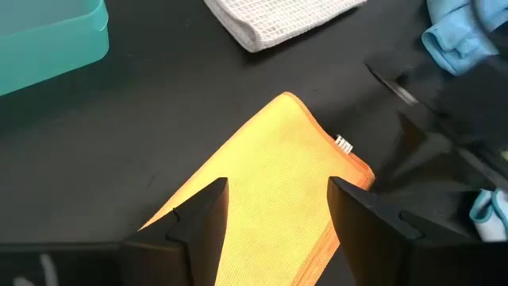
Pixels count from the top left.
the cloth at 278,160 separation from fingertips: 15.8 cm
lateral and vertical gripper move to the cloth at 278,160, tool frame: 1.2 cm to the right, 5.0 cm down
